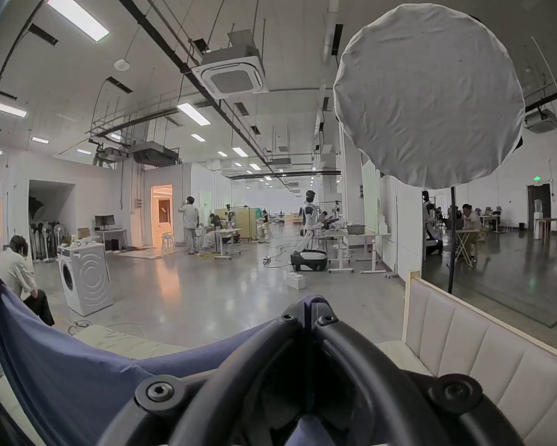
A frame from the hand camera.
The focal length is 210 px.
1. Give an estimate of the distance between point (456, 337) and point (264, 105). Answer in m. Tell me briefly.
The vector from point (456, 337) to point (264, 105) has a length of 8.00 m.
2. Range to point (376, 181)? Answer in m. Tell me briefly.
Relative to the camera, point (376, 181) sits at a depth of 3.56 m.
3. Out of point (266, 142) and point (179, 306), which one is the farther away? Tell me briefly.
Comparing point (266, 142) with point (179, 306), the object at greater depth is point (266, 142).
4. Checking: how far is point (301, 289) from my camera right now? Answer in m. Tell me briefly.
From the lens, point (301, 289) is about 3.08 m away.
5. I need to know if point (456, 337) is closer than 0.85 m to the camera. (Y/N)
Y
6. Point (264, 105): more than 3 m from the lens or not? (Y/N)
Y
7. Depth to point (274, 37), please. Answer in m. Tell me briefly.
Point (274, 37) appears at a camera distance of 3.70 m.
